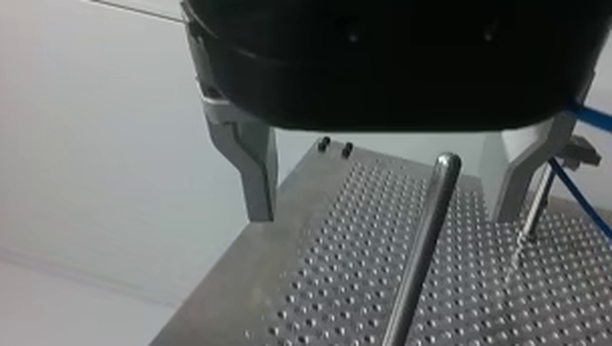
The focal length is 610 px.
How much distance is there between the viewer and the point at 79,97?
4.484ft

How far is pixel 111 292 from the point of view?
4.979 feet

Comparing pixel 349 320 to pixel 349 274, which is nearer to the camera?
pixel 349 320

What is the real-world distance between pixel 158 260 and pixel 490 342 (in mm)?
1153

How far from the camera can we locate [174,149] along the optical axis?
4.445 ft

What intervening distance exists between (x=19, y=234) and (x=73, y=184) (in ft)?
0.72

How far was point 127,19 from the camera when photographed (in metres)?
1.28

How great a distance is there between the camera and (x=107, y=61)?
1321 millimetres

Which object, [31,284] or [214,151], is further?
[31,284]

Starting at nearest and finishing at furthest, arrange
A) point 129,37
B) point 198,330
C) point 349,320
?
point 198,330
point 349,320
point 129,37

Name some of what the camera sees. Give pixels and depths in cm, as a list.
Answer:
- upright post [413, 280]: 29.2 cm

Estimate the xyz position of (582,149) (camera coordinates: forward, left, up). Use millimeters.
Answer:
(523, -241, 20)

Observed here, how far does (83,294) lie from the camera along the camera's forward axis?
1.49 m

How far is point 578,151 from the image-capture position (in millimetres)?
523

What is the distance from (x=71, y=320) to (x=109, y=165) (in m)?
0.36

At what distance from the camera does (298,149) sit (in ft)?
4.21

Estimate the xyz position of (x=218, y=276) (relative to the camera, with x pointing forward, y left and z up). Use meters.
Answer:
(0.437, 0.062, -0.074)

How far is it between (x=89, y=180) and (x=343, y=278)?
110.1cm
